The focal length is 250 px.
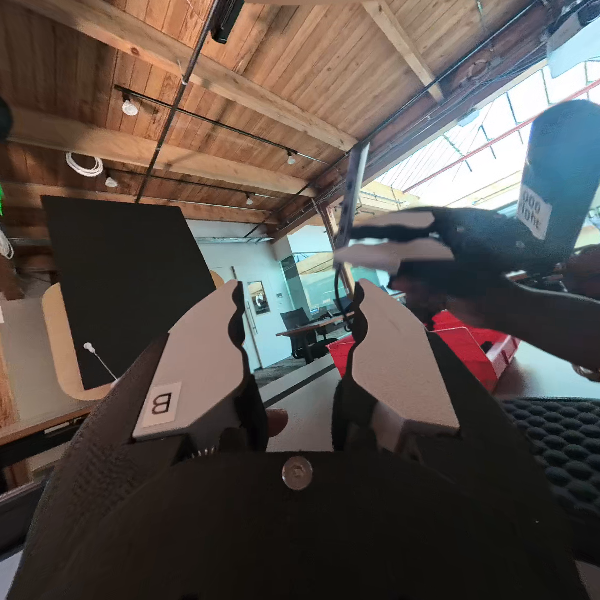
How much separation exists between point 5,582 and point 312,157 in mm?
4963

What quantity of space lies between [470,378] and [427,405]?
0.061ft

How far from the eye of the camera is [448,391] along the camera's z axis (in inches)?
2.73

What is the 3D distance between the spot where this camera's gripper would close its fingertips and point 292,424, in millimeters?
383

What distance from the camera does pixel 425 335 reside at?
89mm

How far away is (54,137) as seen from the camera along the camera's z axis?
2.439 metres

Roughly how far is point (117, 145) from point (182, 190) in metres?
1.414

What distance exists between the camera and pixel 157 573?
1.50 inches

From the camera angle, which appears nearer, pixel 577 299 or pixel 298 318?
pixel 577 299

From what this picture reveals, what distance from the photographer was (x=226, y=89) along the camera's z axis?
243.5cm

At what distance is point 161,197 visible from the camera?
423.6 centimetres

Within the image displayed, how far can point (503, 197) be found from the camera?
4805mm

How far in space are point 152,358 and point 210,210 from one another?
5.371 m

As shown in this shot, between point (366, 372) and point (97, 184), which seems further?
point (97, 184)

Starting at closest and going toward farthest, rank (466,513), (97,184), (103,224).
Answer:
(466,513), (103,224), (97,184)

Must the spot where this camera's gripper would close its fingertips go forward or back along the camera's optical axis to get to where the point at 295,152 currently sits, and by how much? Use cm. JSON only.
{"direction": "forward", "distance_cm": 392.7}

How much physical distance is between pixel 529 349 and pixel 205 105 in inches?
142.66

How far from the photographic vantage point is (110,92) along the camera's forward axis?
2422 mm

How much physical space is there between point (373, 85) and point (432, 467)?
4.356 m

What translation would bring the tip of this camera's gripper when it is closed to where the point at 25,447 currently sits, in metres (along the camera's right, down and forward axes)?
(-1.296, 0.708, 1.046)

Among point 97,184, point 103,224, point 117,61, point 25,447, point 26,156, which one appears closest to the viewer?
point 103,224

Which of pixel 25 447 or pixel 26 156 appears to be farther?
pixel 26 156

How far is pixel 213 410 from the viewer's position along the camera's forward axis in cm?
6.5

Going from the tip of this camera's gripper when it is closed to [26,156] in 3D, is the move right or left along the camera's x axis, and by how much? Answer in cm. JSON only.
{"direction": "left", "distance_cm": 304.4}

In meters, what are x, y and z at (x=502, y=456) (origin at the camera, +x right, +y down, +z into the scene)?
(0.044, 0.034, 0.055)

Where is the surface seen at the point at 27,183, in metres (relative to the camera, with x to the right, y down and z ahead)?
(-3.403, -1.459, 3.146)

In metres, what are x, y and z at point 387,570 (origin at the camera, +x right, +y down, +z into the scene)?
(0.013, 0.041, 0.038)
